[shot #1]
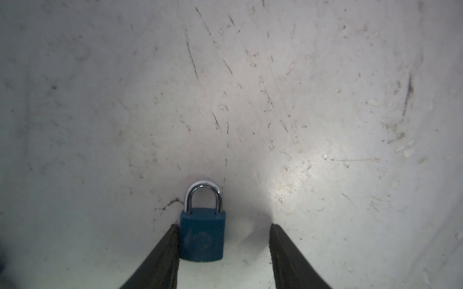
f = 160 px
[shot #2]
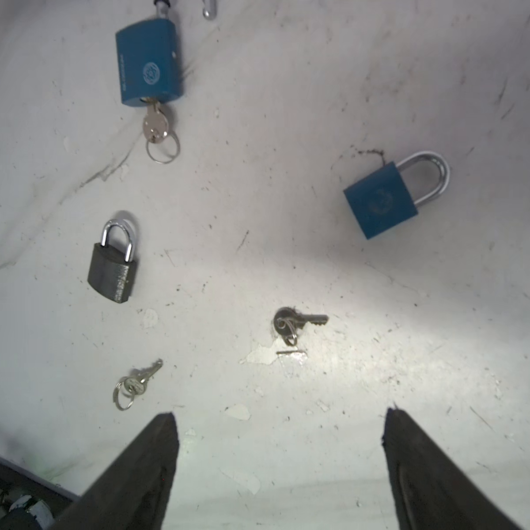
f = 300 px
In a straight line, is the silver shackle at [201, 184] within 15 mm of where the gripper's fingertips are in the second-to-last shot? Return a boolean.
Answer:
false
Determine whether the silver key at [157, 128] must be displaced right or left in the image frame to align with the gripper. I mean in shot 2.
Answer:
right
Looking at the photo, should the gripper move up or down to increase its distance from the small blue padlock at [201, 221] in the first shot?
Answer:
down
